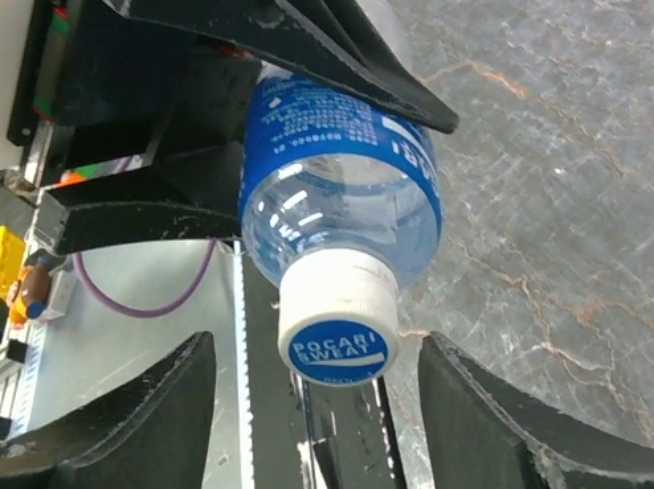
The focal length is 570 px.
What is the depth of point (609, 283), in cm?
32.5
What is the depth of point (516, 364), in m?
0.339
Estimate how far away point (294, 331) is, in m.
0.134
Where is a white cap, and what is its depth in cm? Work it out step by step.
Location: (339, 288)
Edges: (338, 249), (338, 385)
Size in the image = 385 - 249 = 136 px
Physical size ≈ 3.4 cm
Depth = focal length * physical size / size in the image = 570 * 3.4 / 136 = 14.2 cm
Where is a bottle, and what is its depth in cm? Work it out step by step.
Location: (339, 192)
Edges: (240, 220), (438, 237)
Size in the image = sqrt((438 - 240)^2 + (237 - 220)^2) = 199 px
Physical size ≈ 5.8 cm
Depth = focal length * physical size / size in the image = 570 * 5.8 / 199 = 16.6 cm
